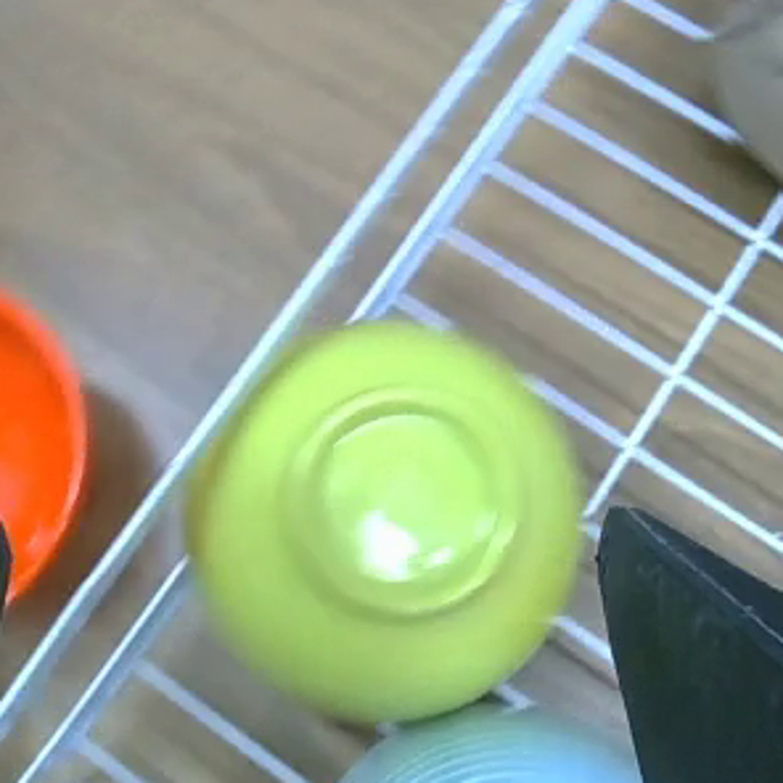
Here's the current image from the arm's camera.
To grasp the lime-green bowl, the gripper must open about 0.09 m.
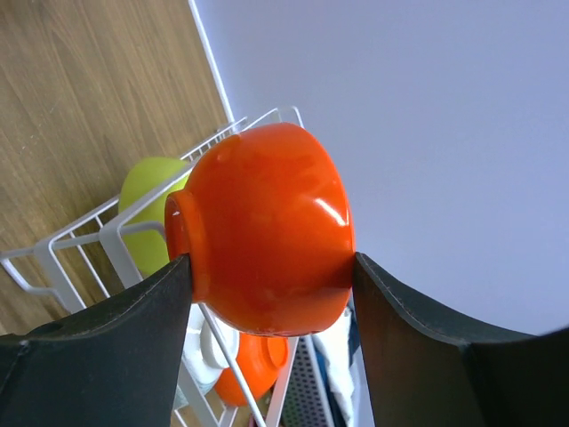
To grasp the orange bowl at <260, 217>, the gripper must open about 0.08 m.
